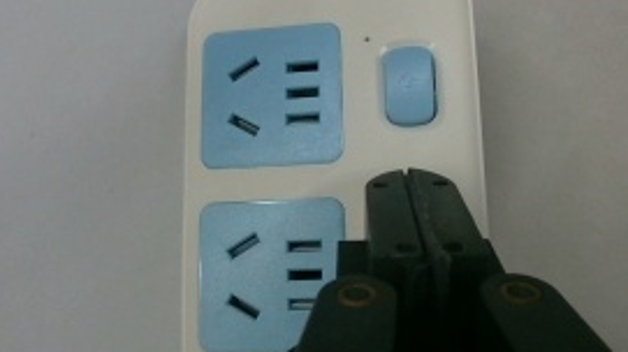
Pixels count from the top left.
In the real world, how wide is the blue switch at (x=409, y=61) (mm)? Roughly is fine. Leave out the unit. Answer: 11
